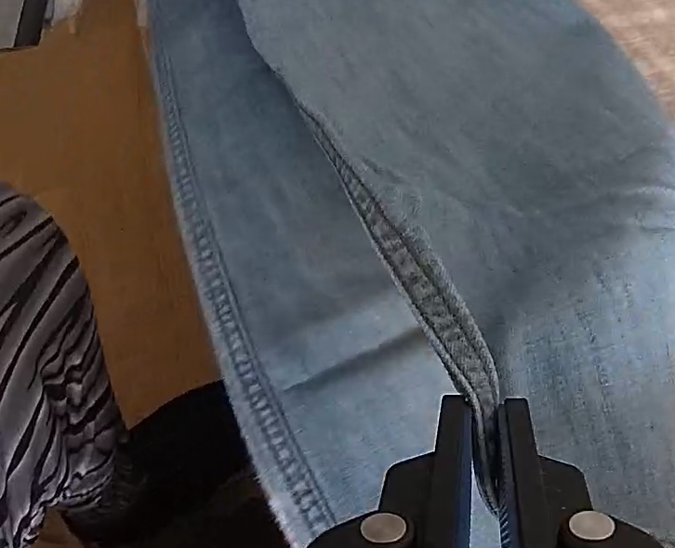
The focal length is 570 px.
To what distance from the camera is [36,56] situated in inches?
42.18

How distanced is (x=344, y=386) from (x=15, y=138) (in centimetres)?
100.9

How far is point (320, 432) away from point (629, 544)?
0.445 ft

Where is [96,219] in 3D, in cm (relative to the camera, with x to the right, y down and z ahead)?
(-35.8, -7.7, 79.1)

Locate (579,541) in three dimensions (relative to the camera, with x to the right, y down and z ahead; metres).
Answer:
(0.032, 0.038, 0.069)

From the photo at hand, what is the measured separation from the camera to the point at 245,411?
19.8cm

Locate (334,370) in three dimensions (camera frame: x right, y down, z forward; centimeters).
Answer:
(-0.2, 3.4, 20.3)

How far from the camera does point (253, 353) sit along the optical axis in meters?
0.21

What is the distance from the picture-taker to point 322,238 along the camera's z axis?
228 millimetres

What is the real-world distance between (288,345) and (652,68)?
0.25 m

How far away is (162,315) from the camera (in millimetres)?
697

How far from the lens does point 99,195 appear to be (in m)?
0.81

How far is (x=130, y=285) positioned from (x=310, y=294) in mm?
571

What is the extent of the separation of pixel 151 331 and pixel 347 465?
1.822 feet

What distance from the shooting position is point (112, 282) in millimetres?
732

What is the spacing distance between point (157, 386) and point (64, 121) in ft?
1.85

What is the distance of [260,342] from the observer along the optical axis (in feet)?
0.69

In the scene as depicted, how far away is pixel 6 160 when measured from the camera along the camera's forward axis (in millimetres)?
918
